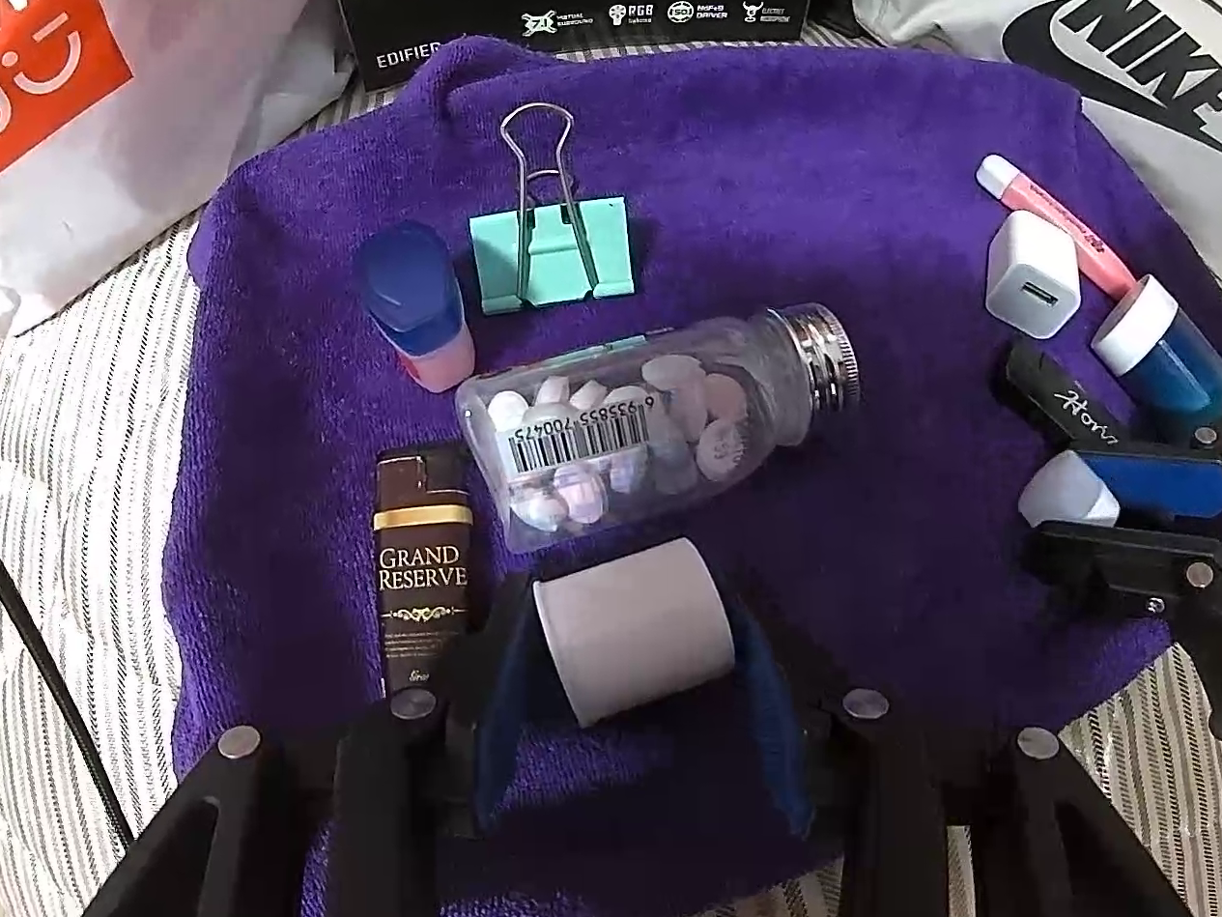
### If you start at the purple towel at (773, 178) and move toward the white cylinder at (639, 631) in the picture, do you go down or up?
down

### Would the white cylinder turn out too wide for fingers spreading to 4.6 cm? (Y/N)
N

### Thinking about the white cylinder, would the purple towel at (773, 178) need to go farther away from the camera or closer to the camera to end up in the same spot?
closer

